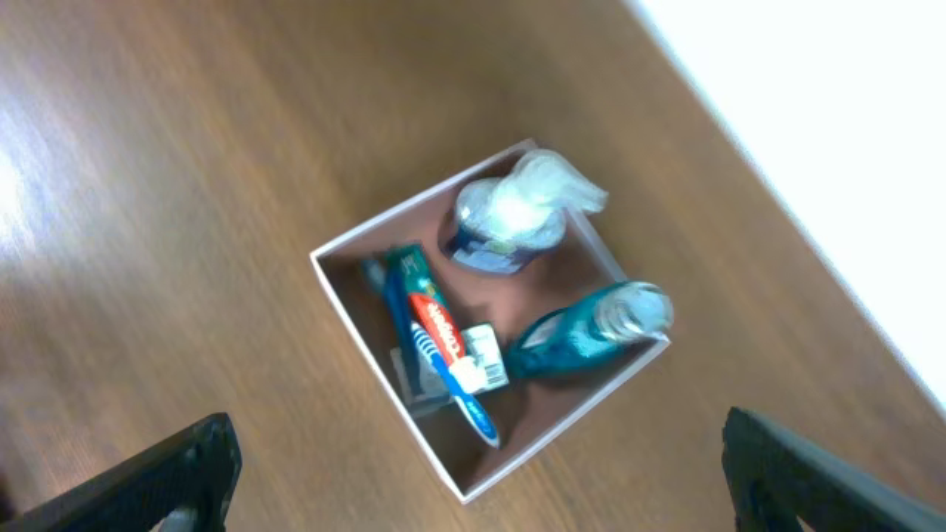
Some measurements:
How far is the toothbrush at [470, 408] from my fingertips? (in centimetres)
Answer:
27.3
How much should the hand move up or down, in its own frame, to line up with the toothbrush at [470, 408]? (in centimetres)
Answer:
down by 17.6
